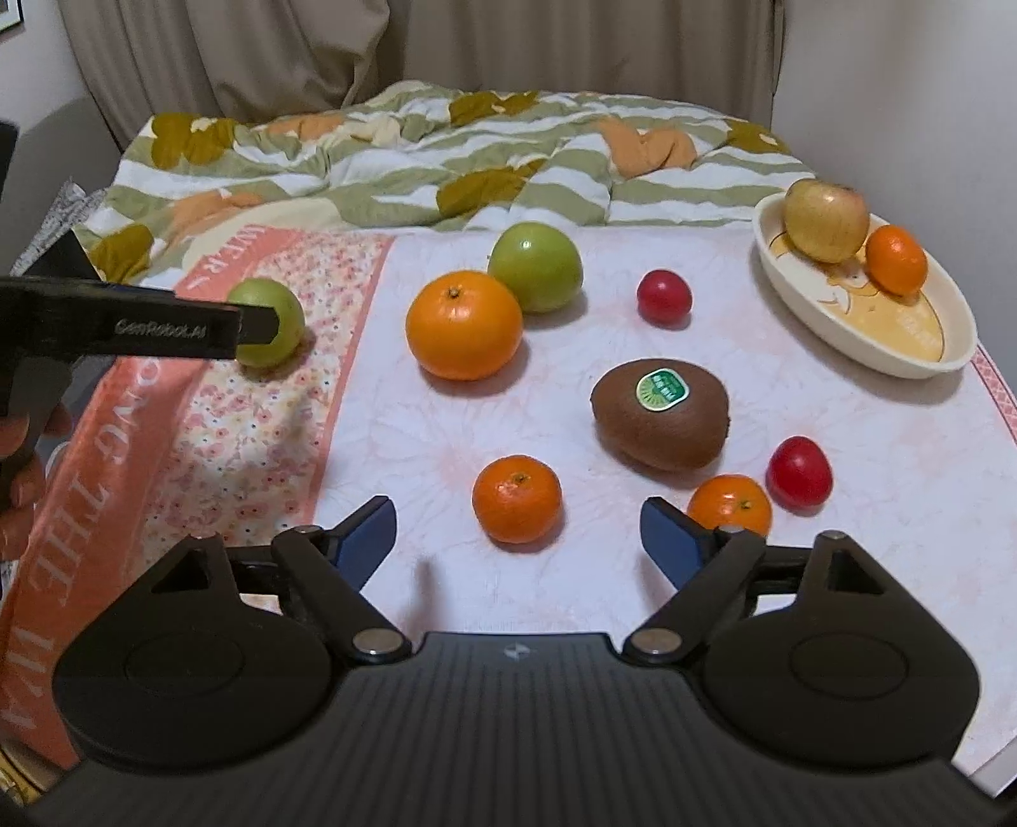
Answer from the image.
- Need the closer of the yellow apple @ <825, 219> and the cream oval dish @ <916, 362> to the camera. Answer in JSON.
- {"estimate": "cream oval dish"}
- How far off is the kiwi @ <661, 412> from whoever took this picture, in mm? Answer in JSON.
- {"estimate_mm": 188}
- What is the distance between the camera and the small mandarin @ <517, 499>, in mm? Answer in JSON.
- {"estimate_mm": 178}
